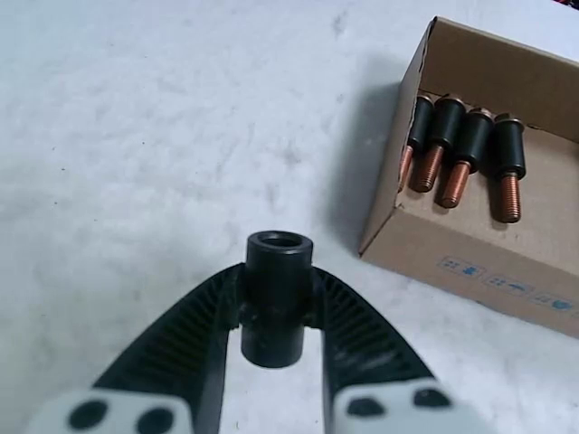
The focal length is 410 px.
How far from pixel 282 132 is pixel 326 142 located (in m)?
0.03

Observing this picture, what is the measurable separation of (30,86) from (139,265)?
0.456 feet

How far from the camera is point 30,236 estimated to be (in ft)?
0.64

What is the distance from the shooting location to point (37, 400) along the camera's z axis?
0.16 m

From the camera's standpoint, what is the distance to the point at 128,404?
7.4 centimetres

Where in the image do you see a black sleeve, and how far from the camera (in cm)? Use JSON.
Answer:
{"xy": [273, 293], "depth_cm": 12.3}

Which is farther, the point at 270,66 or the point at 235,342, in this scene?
the point at 270,66

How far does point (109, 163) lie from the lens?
222mm

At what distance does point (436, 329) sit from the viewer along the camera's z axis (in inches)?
7.85

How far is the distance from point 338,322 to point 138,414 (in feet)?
0.17

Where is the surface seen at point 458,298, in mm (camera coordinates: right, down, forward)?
(82, 42, 209)

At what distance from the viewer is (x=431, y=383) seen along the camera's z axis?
0.266 feet

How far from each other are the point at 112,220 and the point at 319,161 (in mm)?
117

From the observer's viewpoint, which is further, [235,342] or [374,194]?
[374,194]

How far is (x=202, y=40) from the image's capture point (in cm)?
28.4

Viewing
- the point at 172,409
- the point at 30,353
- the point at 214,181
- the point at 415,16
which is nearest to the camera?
the point at 172,409

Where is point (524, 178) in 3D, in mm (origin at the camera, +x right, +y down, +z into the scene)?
(141, -24, 255)

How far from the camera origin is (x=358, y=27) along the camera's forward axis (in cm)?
31.8
